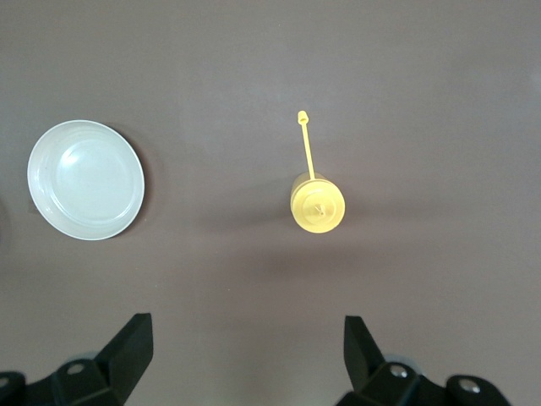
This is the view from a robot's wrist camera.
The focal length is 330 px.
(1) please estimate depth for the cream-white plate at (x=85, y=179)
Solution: Around 55.2 centimetres.
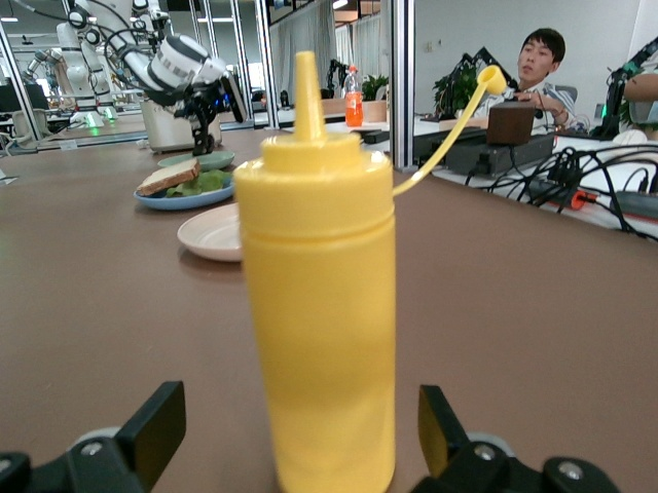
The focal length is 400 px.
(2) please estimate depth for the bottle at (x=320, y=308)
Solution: Around 13.7 centimetres.
